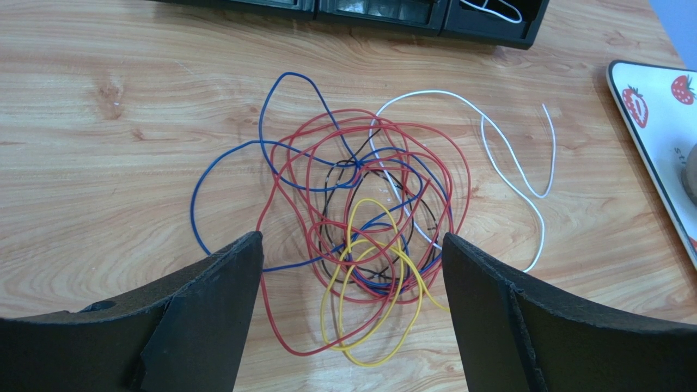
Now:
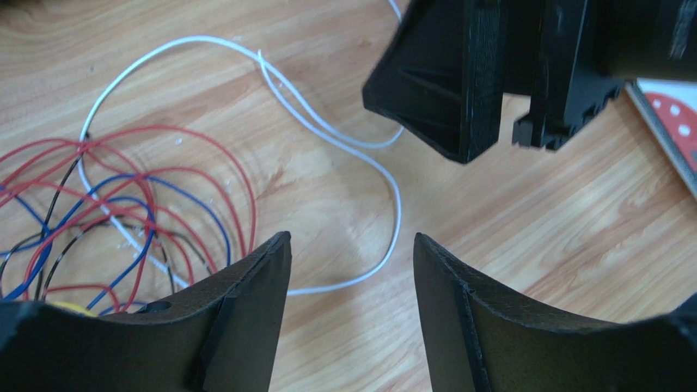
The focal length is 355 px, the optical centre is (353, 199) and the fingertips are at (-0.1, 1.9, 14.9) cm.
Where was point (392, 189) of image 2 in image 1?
[539, 225]
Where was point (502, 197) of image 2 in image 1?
[598, 259]
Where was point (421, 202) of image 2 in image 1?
[551, 242]
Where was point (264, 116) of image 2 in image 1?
[472, 152]
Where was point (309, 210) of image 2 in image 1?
[490, 218]
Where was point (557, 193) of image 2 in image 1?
[632, 271]
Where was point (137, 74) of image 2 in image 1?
[409, 98]
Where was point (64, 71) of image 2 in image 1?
[371, 80]
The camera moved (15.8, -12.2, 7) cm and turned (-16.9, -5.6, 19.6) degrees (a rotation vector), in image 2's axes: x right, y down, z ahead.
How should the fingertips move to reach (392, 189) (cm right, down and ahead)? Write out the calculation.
Match in image 1: (539, 225)
Lens distortion: small
Corrected for the turn = (539, 225) rotated by (16.9, 5.6, -19.6) degrees = (575, 40)
Disparity in x = 575 - 392 = 183 px
Pixels from centre = 575 - 353 = 222 px
Depth = (focal length × move right - pixels from centre × move ahead) / disparity = (355 × 15.8 - 222 × 7) / 183 = (5609 - 1554) / 183 = 4055 / 183 = 22.2 cm
Right of the camera = (x - centre x) × depth / focal length = (392 - 353) × 22.2 / 355 = 2.4 cm
Down from the camera = (y - centre y) × depth / focal length = (189 - 199) × 22.2 / 355 = -0.6 cm
From the fingertips = (right, down, depth) - fingertips = (2.4, -0.6, 22.2) - (-0.1, 1.9, 14.9) = (2.5, -2.5, 7.3) cm
Between the fingers? no
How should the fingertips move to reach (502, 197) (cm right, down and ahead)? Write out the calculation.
Match in image 1: (598, 259)
Lens distortion: small
Corrected for the turn = (598, 259) rotated by (16.9, 5.6, -19.6) degrees = (649, 54)
Disparity in x = 649 - 502 = 147 px
Pixels from centre = 649 - 353 = 296 px
Depth = (focal length × move right - pixels from centre × move ahead) / disparity = (355 × 15.8 - 296 × 7) / 147 = (5609 - 2072) / 147 = 3537 / 147 = 24.1 cm
Right of the camera = (x - centre x) × depth / focal length = (502 - 353) × 24.1 / 355 = 10.1 cm
Down from the camera = (y - centre y) × depth / focal length = (197 - 199) × 24.1 / 355 = -0.1 cm
From the fingertips = (right, down, depth) - fingertips = (10.1, -0.1, 24.1) - (-0.1, 1.9, 14.9) = (10.2, -2.0, 9.2) cm
Between the fingers? no
